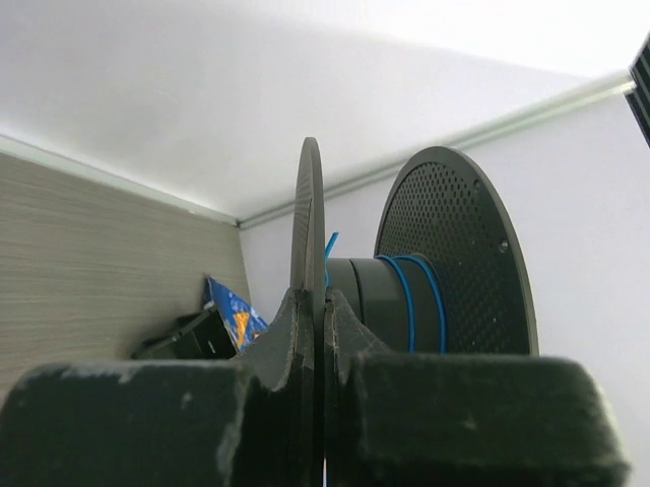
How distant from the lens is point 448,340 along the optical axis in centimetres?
16.5

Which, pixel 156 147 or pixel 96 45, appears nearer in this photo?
pixel 96 45

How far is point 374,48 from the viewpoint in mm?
589

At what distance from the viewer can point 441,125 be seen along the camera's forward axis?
0.86 m

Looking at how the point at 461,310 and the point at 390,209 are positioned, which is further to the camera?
the point at 390,209

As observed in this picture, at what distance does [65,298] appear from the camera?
56.7 centimetres

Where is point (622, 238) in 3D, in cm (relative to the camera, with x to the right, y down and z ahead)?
(59.2, -1.3, 78.8)

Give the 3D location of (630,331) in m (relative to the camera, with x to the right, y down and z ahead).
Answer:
(0.590, 0.166, 0.764)

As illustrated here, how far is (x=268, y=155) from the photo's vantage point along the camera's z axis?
0.81 meters

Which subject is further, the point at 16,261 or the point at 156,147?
the point at 156,147

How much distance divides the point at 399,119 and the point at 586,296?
0.52 meters

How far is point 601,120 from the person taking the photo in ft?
2.71

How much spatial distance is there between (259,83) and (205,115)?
10.7 cm

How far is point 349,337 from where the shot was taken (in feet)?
0.31

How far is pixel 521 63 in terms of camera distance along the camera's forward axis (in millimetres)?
708

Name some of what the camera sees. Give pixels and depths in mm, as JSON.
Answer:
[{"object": "spool", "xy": [457, 254], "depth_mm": 166}]

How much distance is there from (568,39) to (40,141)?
2.873ft

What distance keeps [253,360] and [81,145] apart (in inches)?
27.61
